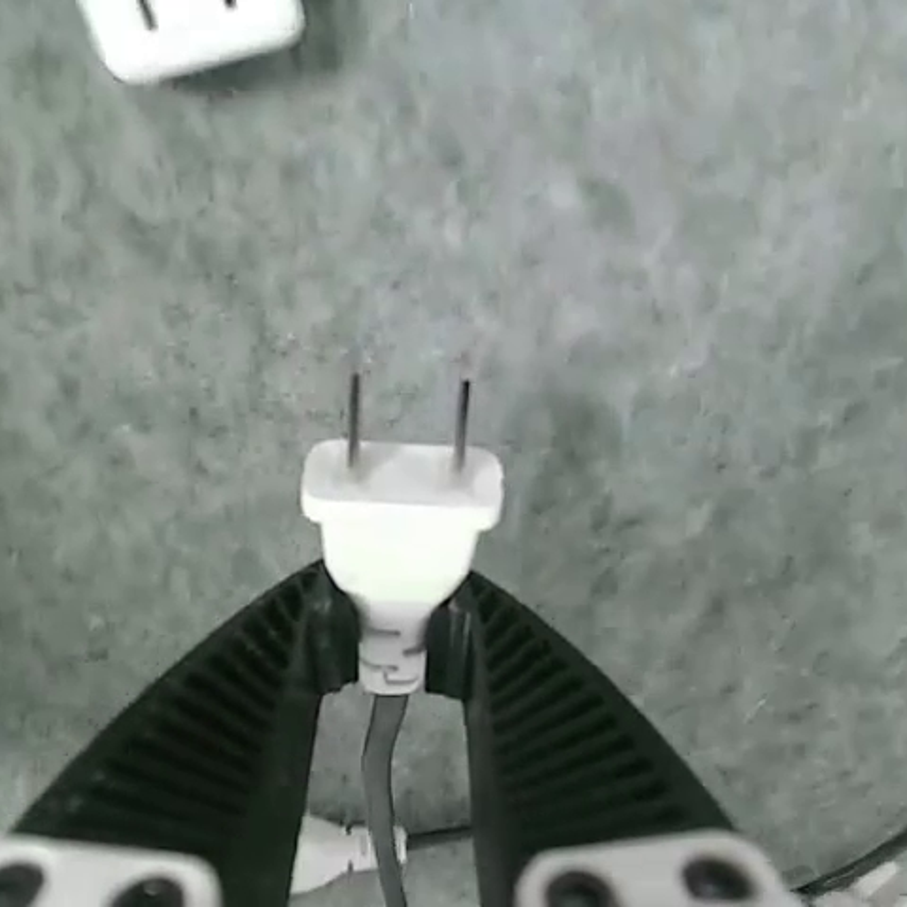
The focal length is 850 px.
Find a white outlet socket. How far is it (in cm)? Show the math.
Location: (193, 29)
Edge pixels: (93, 42), (295, 42)
Apparent size = 295 - 93 = 202 px
True size ~ 3.0 cm
Depth = focal length * true size / apparent size = 850 * 3.0 / 202 = 12.6 cm
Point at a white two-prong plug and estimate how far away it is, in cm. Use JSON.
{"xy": [397, 507], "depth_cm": 11.1}
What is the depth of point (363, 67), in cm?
14.7
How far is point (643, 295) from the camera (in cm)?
16.6
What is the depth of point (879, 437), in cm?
18.4
